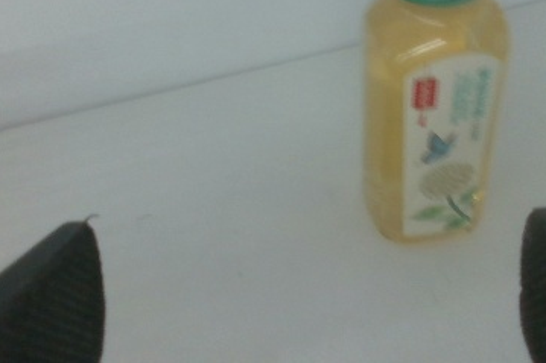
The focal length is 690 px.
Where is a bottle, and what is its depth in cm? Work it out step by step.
Pixel: (435, 29)
Edges: (365, 40), (508, 42)
Span in the image = sqrt((508 - 365)^2 + (42 - 40)^2) = 143 px
Real span ≈ 6.4 cm
Distance from the camera = focal length * real span / span in the image = 690 * 6.4 / 143 = 30.9 cm
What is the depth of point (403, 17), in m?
0.305
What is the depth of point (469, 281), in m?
0.361
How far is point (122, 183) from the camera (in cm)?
43.7
